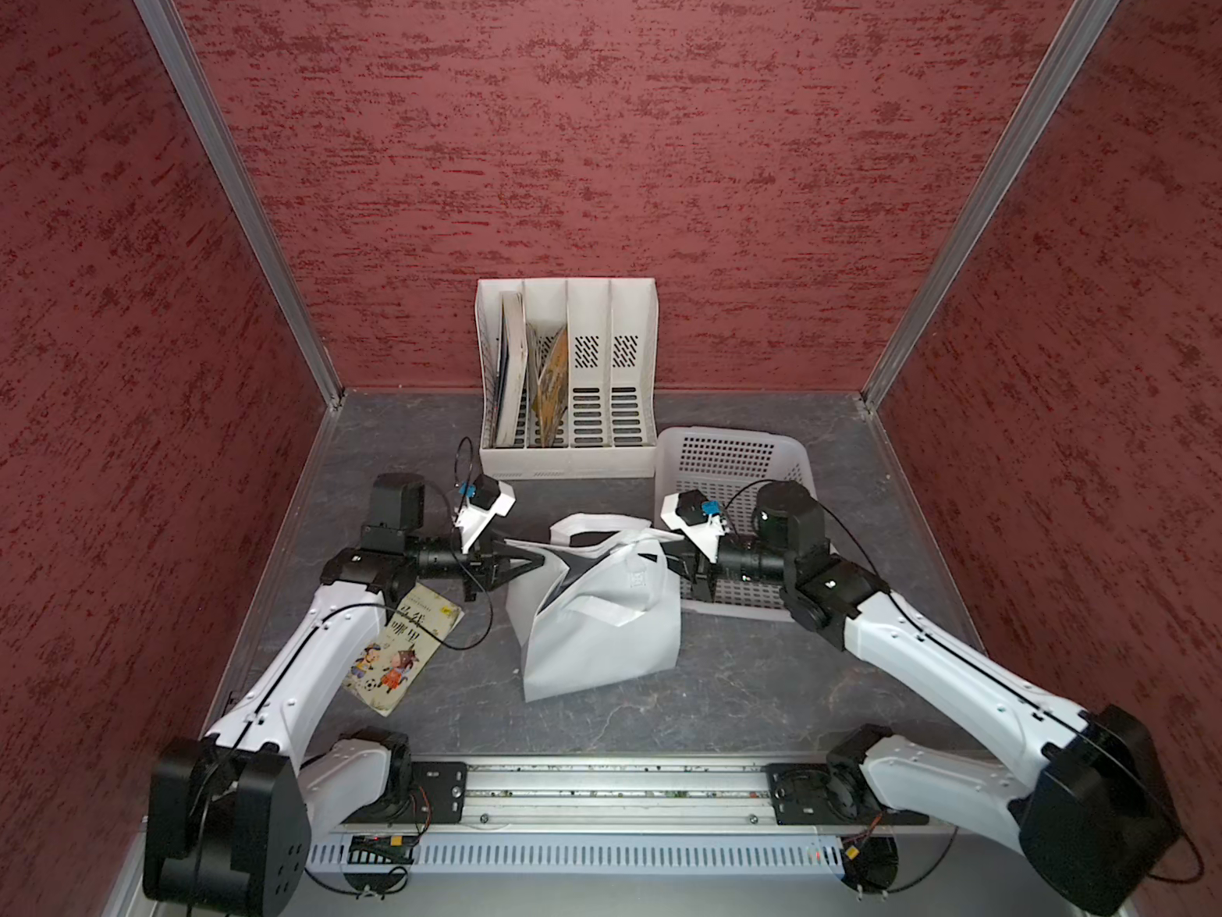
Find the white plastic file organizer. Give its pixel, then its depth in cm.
(566, 367), 103.8 cm
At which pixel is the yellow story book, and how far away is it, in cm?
(548, 355), 97.0 cm
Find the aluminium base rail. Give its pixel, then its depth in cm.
(555, 798), 76.6 cm
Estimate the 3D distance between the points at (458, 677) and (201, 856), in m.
0.46
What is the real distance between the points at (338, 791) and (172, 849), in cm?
16.3
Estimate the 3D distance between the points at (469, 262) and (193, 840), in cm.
87.2
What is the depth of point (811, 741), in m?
0.80
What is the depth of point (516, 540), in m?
0.69
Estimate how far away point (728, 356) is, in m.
1.20
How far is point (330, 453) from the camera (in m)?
1.15
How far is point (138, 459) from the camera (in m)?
0.72
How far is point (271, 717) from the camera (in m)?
0.44
